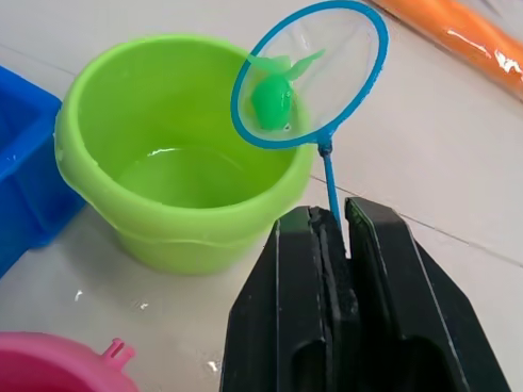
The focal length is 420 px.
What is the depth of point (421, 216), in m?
0.315
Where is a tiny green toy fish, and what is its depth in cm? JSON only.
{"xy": [273, 94], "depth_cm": 18.5}
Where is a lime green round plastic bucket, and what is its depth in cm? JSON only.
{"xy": [150, 147], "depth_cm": 25.7}
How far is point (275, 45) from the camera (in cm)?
19.3
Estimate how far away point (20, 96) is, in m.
0.202
